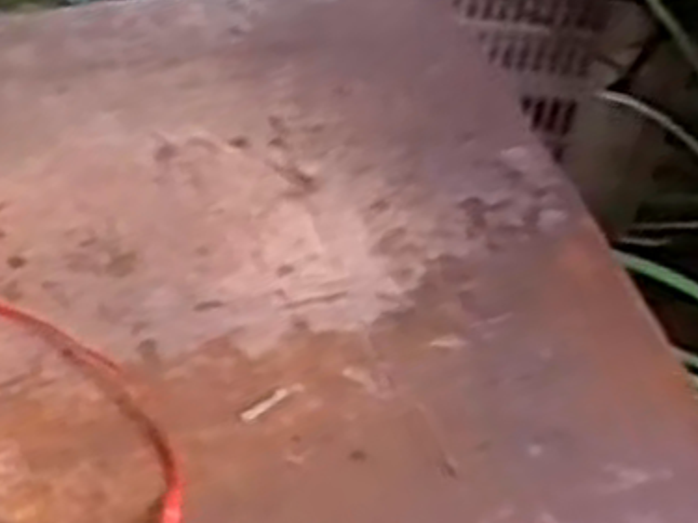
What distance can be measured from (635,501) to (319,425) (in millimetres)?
122

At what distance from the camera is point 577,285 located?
63.4 cm

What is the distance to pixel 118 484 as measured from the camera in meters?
0.533

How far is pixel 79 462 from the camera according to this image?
54.0cm

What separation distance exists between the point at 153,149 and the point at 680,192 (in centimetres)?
51.9

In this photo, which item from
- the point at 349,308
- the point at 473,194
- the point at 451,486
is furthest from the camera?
the point at 473,194

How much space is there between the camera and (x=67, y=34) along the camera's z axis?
71.4 centimetres

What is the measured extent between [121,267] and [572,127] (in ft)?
1.853

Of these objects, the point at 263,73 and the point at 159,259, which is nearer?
the point at 159,259

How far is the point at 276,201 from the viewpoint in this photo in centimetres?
64.6

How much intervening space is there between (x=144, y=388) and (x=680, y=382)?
219mm

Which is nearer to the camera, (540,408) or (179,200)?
(540,408)

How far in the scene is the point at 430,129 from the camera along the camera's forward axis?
0.686 m

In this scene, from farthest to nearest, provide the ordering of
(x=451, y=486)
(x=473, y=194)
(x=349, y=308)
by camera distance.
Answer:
(x=473, y=194), (x=349, y=308), (x=451, y=486)

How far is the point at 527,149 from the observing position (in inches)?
26.42

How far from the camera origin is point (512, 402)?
1.901 feet

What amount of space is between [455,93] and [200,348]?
0.202m

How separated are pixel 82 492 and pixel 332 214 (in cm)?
18.2

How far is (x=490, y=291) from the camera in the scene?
0.620 metres

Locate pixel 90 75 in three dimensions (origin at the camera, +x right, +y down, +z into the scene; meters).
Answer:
(-0.125, -0.090, 0.700)

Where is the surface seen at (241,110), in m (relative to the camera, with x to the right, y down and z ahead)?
(-0.052, -0.072, 0.695)

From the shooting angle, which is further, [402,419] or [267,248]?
[267,248]

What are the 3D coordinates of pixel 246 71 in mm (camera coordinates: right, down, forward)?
(-51, -93, 720)
